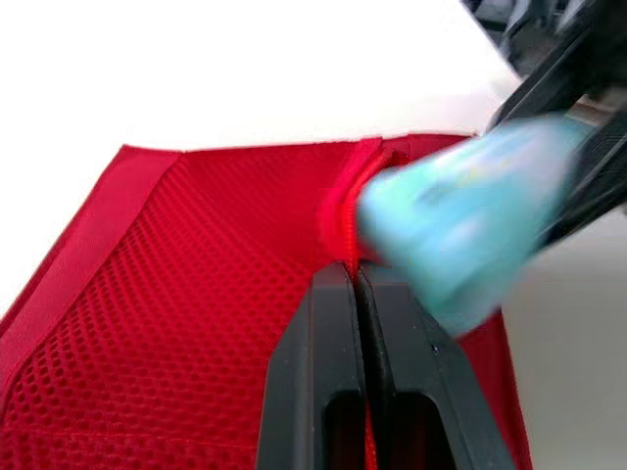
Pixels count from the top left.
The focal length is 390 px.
Estimate the camera's range to the spot at [552, 112]. Measure in cm.
Its depth is about 11.9 cm.
Estimate the camera's range to the spot at [588, 137]. Measure in cm.
Its depth is about 10.1 cm.
Estimate the camera's range to the spot at [110, 442]. Measure in cm.
Its depth is about 10.2 cm.
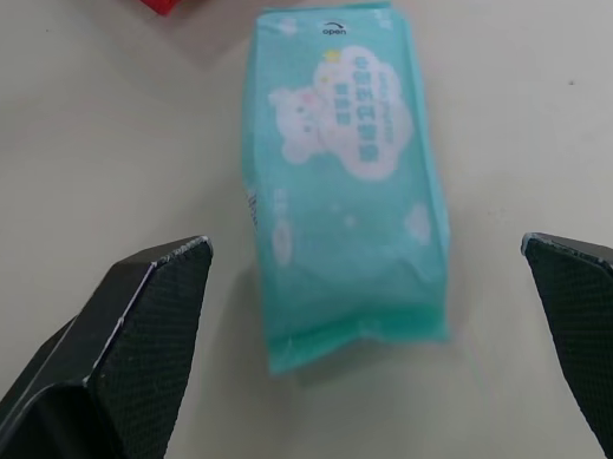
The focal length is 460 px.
Estimate the camera's range to the spot at [367, 82]. Measure in cm.
Its depth is about 11.7 cm.
Estimate the camera's range to the spot at [509, 183]. Measure in cm.
Its depth is about 12.3 cm.
Estimate the camera's range to the spot at [424, 426]. Measure in cm.
Its depth is about 9.6 cm.
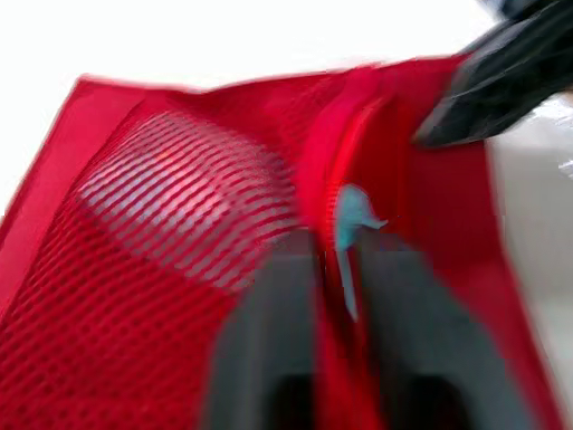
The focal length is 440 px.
Estimate the camera's range to the spot at [456, 213]. Measure in cm.
Its depth is about 15.1 cm.
Estimate the camera's range to the spot at [140, 268]. Measure in cm.
Its depth is about 13.3 cm.
Estimate the camera's range to the spot at [225, 182]. Measure in cm.
Its depth is about 13.8 cm.
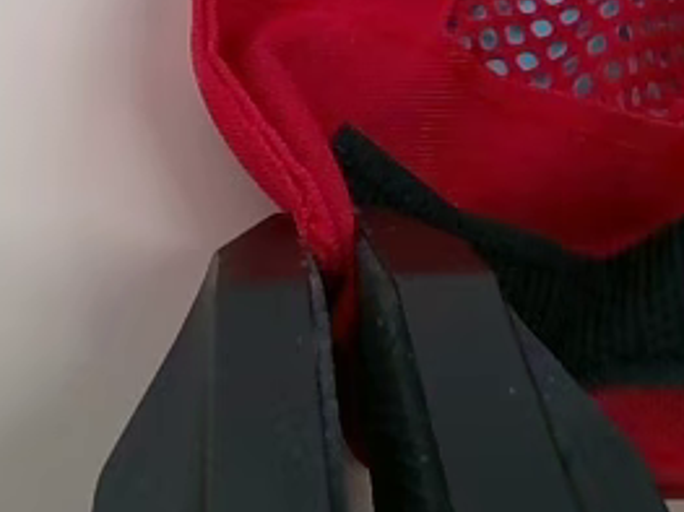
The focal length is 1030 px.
Estimate the camera's range to the spot at [401, 406]. Measure in cm.
Its depth is about 7.0 cm.
Estimate the camera's range to the spot at [219, 79]. Measure in cm.
Its depth is about 9.3 cm.
Estimate the camera's range to the spot at [302, 365]. Measure in cm.
Its depth is about 7.0 cm.
